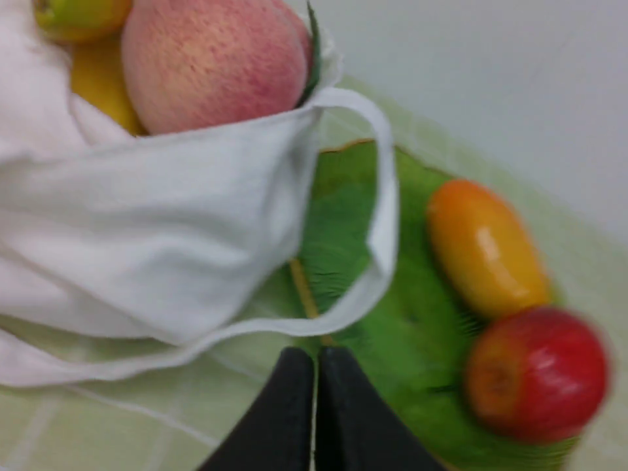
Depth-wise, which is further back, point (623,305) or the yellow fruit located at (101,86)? point (623,305)
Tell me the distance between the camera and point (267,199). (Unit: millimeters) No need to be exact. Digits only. 224
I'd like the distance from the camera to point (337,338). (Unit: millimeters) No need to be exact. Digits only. 335
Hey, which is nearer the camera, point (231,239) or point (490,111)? point (231,239)
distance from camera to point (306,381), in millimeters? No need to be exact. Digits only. 98
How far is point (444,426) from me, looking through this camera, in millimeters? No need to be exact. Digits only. 340
